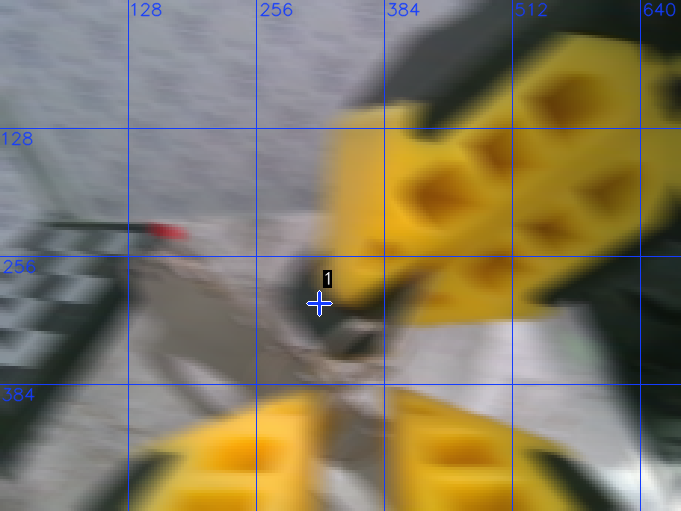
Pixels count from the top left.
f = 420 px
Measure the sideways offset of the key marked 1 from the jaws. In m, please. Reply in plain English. 0.007 m to the left, approximately.
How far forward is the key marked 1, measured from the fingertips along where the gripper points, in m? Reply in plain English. Close to 0.007 m.
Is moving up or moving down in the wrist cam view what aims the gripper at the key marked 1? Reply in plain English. The answer is up.
